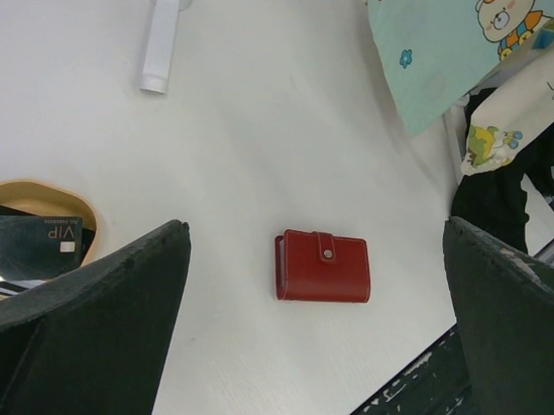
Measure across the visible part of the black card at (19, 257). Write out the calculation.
True size ~ 5.2 cm
Edges: (19, 216), (19, 280)
Size in the image = 280 - 216 = 64 px
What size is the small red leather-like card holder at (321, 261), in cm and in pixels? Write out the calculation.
True size ~ 10.8 cm
Edges: (276, 265), (369, 267)
Size in the image = sqrt((369 - 276)**2 + (267 - 265)**2) = 93 px
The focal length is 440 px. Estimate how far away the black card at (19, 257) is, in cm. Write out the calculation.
Depth = focal length * true size / size in the image = 440 * 5.2 / 64 = 35.8 cm
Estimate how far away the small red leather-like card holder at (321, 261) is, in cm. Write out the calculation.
Depth = focal length * true size / size in the image = 440 * 10.8 / 93 = 51.1 cm
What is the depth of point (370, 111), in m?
0.66
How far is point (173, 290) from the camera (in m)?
0.13
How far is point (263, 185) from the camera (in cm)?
52.6
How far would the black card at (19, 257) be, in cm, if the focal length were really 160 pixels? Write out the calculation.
Depth = focal length * true size / size in the image = 160 * 5.2 / 64 = 13.0 cm
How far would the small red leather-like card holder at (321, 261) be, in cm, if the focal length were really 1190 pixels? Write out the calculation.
Depth = focal length * true size / size in the image = 1190 * 10.8 / 93 = 138.2 cm
